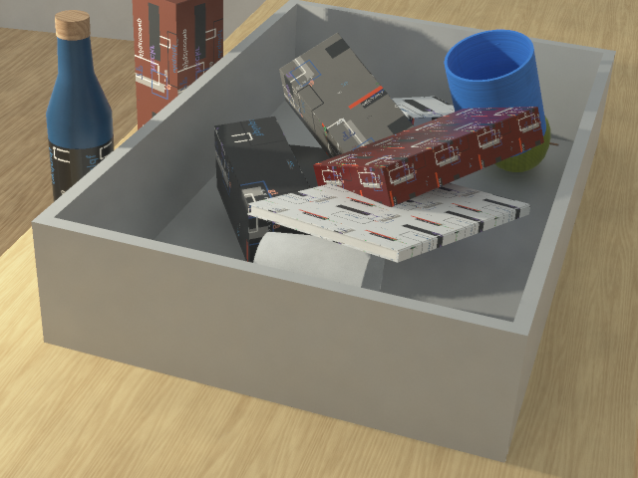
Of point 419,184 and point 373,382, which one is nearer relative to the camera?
point 373,382

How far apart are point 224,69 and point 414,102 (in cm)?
24.4

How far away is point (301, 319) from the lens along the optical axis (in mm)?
834

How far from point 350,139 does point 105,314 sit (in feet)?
1.060

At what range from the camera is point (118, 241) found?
85.7cm

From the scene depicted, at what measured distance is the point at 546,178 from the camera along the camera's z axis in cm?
123.6

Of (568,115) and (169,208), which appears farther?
(568,115)

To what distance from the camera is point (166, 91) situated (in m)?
1.222

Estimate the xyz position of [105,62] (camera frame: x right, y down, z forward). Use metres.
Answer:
(-0.737, -0.609, 3.774)

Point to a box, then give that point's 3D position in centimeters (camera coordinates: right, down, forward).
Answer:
[254, 175], at (-6.0, -5.9, 102.7)

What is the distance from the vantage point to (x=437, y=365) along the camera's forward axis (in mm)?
813

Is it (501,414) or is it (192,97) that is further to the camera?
(192,97)

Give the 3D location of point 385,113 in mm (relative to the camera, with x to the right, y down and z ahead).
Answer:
(66, -126, 1097)

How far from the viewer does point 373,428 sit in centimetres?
86.3

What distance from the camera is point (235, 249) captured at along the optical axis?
1076 millimetres

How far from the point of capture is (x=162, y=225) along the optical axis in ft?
3.607

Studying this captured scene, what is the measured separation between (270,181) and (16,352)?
10.83 inches

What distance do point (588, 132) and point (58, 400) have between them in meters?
0.561
